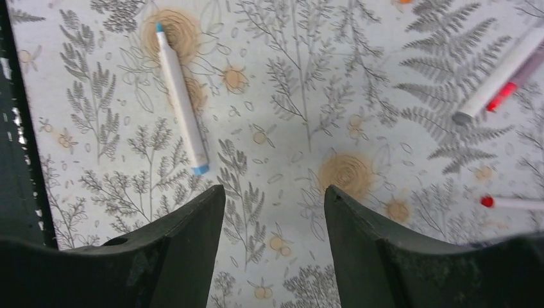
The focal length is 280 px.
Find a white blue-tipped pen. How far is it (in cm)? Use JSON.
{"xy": [170, 65], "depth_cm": 19.7}
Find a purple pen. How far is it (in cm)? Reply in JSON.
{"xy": [518, 83], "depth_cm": 21.5}
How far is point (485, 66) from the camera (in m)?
0.221
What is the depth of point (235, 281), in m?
0.235
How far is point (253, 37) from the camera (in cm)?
20.6
